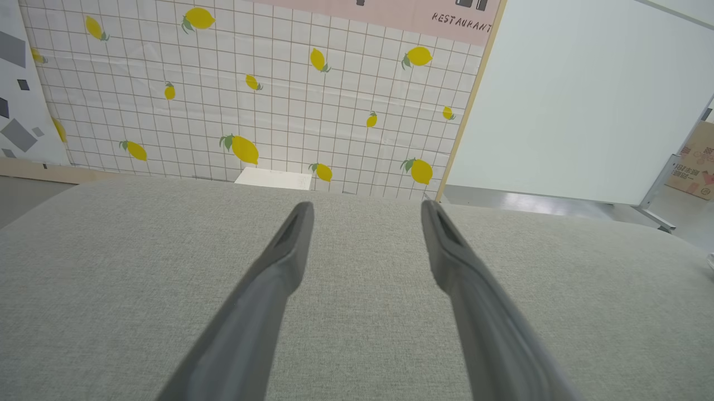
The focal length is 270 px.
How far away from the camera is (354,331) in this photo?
214 mm

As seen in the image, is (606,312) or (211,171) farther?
(211,171)

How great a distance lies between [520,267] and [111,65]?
1.022 m

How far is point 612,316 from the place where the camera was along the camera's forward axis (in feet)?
0.873

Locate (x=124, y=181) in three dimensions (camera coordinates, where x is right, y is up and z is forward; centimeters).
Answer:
(-31.7, 1.2, 37.1)

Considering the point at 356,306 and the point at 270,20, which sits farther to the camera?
the point at 270,20

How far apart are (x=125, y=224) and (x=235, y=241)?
4.80 inches

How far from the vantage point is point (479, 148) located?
3.497ft

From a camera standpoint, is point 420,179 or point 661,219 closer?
point 420,179

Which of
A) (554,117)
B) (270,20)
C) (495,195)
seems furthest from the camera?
(495,195)

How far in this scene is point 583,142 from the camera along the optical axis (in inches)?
42.37

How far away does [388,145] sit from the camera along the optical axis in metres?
0.866

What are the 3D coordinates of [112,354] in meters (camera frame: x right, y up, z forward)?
(-0.162, -0.110, 0.176)

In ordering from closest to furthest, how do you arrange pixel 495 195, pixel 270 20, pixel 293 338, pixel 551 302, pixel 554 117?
1. pixel 293 338
2. pixel 551 302
3. pixel 270 20
4. pixel 554 117
5. pixel 495 195

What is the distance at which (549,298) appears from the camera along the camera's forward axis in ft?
0.896

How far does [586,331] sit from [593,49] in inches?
42.59

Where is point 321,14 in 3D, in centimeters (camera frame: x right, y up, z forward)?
(-8.4, 44.8, 68.7)

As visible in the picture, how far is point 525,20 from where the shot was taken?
846 mm

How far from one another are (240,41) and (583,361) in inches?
34.25

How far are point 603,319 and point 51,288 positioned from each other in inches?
19.70

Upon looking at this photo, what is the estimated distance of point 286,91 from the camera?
773 millimetres

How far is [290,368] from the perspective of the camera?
0.607 ft

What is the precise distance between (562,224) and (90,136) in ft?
3.969
